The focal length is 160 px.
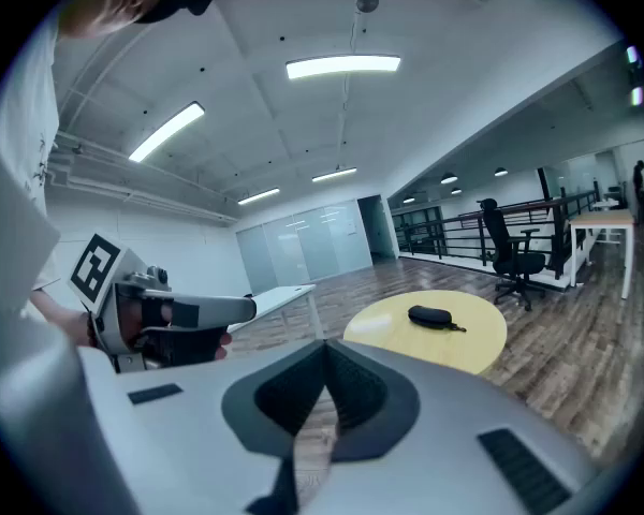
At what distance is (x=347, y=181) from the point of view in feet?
16.683

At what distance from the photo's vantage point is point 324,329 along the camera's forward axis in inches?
80.57

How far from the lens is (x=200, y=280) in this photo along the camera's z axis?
139.88 inches

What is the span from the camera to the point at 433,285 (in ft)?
7.614

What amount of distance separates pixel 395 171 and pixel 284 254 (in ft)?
13.897

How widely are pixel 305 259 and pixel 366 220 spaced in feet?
8.853

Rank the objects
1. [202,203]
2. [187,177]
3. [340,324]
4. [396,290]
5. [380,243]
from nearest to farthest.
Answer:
[340,324] → [396,290] → [187,177] → [202,203] → [380,243]

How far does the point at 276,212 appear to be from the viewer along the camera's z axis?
5251 millimetres

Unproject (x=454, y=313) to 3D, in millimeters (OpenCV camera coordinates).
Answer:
(497, 211, 491)

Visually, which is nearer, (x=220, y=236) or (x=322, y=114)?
(x=322, y=114)

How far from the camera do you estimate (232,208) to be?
17.149ft

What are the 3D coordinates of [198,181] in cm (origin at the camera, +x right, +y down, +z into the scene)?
(-342.8, -210.2, 363.6)

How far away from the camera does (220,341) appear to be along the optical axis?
13.8 cm

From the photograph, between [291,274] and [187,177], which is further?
[291,274]

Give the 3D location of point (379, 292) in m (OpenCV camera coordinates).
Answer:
(1.043, 0.634, 2.824)

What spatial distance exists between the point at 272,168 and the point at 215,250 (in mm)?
2917

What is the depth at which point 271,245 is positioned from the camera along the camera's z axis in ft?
17.528

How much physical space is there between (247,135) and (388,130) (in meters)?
3.303

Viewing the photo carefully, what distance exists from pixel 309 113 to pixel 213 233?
13.690 feet

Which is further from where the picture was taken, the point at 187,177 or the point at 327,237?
the point at 327,237

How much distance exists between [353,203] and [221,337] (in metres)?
5.475

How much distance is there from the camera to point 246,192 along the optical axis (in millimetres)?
5136

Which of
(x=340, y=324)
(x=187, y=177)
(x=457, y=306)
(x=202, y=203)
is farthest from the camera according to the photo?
(x=202, y=203)
